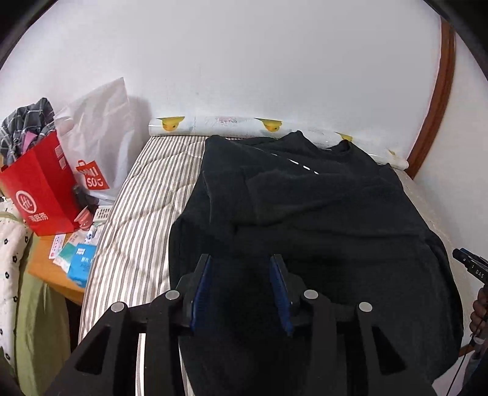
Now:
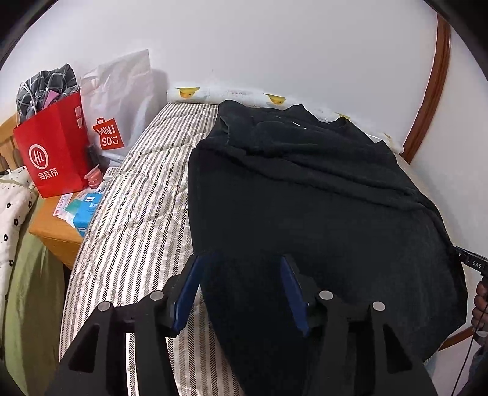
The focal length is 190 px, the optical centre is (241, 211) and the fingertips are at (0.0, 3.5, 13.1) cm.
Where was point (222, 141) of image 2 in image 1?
[205, 215]
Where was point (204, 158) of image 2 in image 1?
[187, 237]
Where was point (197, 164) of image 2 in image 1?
[178, 245]
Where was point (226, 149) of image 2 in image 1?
[212, 229]
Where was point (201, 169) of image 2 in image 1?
[183, 255]
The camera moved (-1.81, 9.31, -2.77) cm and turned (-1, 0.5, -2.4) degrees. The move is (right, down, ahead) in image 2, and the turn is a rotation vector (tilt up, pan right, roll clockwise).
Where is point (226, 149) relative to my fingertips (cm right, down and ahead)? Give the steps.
Match in image 1: (212, 229)
Lens distortion: small
With the camera's turn undone = (212, 229) rotated by (1, -0.5, 2.4) degrees = (210, 224)
Parallax in y = 224 - 149 = 75 px
Pixels from centre = 224 - 211 = 13 px
Depth = (focal length * move down - pixels from centre * move ahead) / parallax = (190 * 9.31 - 13 * (-2.77)) / 75 = (1768.9 - (-36.01)) / 75 = 1804.91 / 75 = 24.1 cm
Right of the camera ~ -1.9 cm
Down from the camera ~ -8.1 cm
Offset = (right, down, depth) - fingertips = (-1.9, -8.1, 24.1) - (0.0, 3.5, 13.1) = (-1.9, -11.6, 11.0) cm
Between the fingers? no
